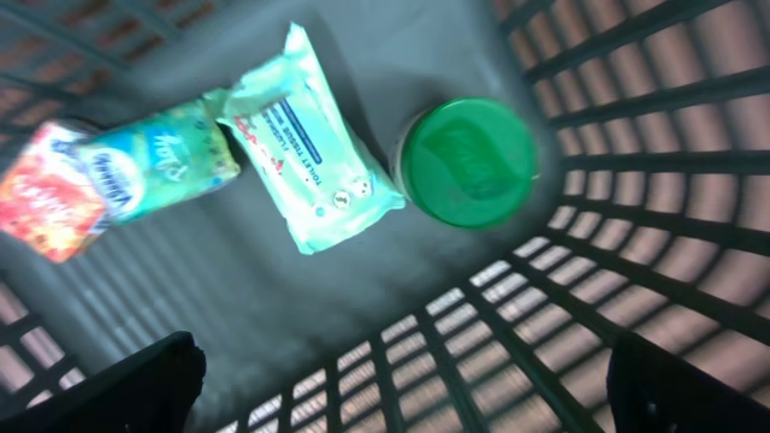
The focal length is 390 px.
The printed snack wrapper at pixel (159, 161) should sit in the middle of the final image. Trimming is not allowed, only adding canvas: which side, right or left? Return JSON. Answer: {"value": "left"}
If the printed snack wrapper and the pale green plastic wipes pack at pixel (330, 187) were packed into a tray keeping their left-to-right order from the photo, which end would the printed snack wrapper go in, right or left? Return JSON. Answer: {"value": "left"}
